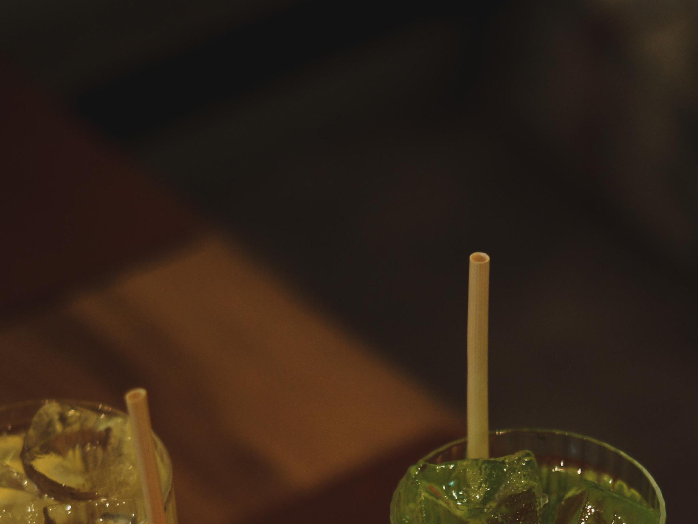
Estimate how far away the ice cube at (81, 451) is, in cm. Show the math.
Edge pixels: (20, 456), (136, 456)
Actual span ≈ 2.8 cm
Span in pixels = 136 - 20 = 116 px
Focal length ≈ 2730 px
Depth = focal length × actual span / span in pixels = 2730 × 2.8 / 116 = 65.9 cm
